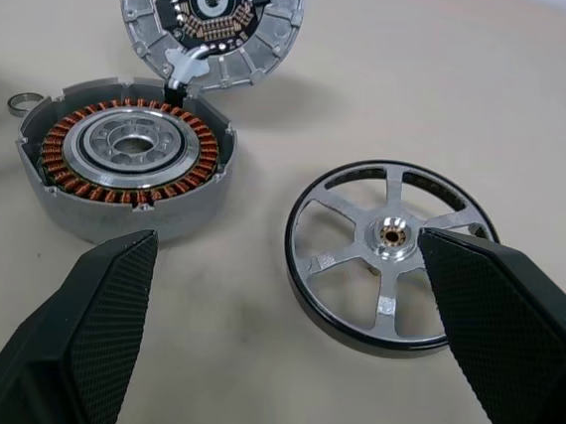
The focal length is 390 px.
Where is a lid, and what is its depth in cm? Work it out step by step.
Position in the image: (213, 25)
Opposite edges: (127, 28), (299, 28)
Size in the image = 299 - 127 = 172 px
Real size ~ 8.7 cm
Depth = focal length * real size / size in the image = 390 * 8.7 / 172 = 19.7 cm
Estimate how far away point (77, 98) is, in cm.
19.0
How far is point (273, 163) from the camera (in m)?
0.214
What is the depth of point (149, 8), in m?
0.195
